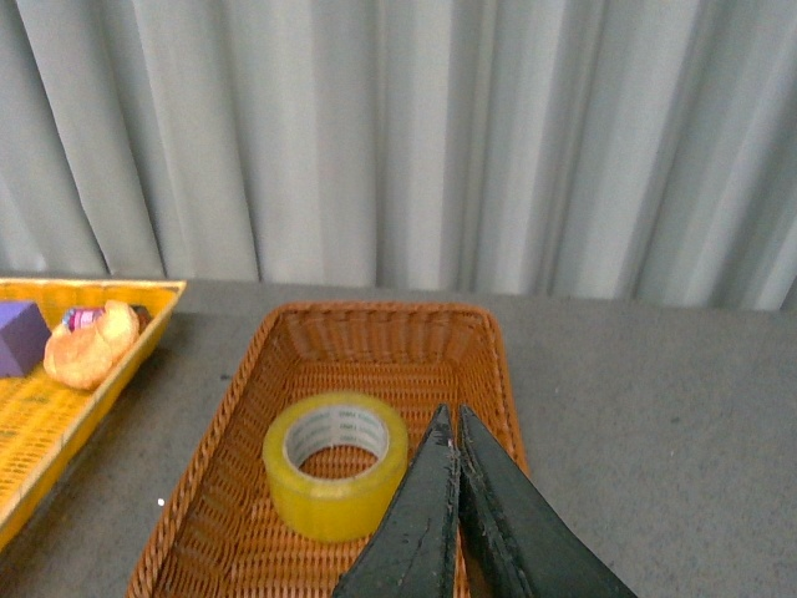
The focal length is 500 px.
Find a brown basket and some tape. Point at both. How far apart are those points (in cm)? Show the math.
Brown basket: at (419, 355), depth ≈ 54.6 cm
Tape: at (341, 510), depth ≈ 34.2 cm
Gap in the image plane ≈ 10.6 cm
Depth gap = 54.6 − 34.2 = 20.4 cm
Straight-line distance = √(gap in the image plane² + depth gap²) = √(10.6² + 20.4²) = 23.0 cm
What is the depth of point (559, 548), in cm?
6.2
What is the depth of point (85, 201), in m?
0.657
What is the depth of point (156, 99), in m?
0.575
